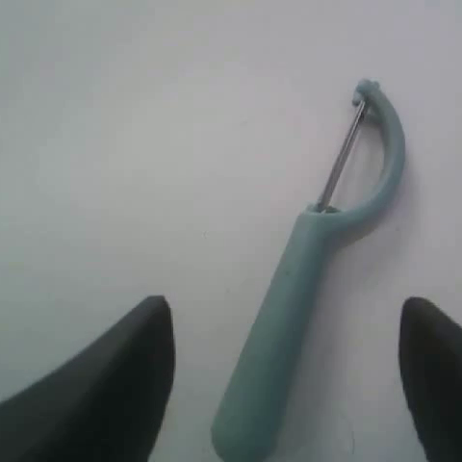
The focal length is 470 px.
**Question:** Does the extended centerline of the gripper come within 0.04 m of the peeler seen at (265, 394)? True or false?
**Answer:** false

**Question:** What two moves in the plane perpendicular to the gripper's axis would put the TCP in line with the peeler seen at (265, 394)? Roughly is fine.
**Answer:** 0.01 m to the left, 0.06 m down

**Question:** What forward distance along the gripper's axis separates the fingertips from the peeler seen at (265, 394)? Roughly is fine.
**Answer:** 0.04 m

